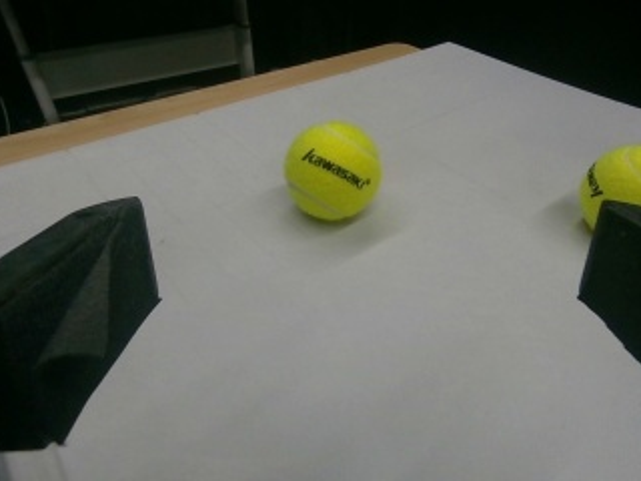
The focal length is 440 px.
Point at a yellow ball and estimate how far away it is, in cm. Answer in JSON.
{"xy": [331, 165], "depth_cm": 27.3}
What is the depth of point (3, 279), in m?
0.056
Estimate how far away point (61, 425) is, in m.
0.061
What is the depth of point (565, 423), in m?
0.206
